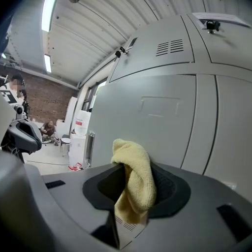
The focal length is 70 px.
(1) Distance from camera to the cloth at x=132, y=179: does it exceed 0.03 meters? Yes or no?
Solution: Yes
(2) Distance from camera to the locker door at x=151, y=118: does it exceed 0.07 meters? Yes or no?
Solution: Yes
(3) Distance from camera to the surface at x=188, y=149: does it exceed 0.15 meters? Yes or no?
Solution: No
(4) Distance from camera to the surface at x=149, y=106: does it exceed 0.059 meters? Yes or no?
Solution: Yes
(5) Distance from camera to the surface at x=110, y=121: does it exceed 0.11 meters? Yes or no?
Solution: Yes
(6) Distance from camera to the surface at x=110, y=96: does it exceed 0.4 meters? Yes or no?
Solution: No
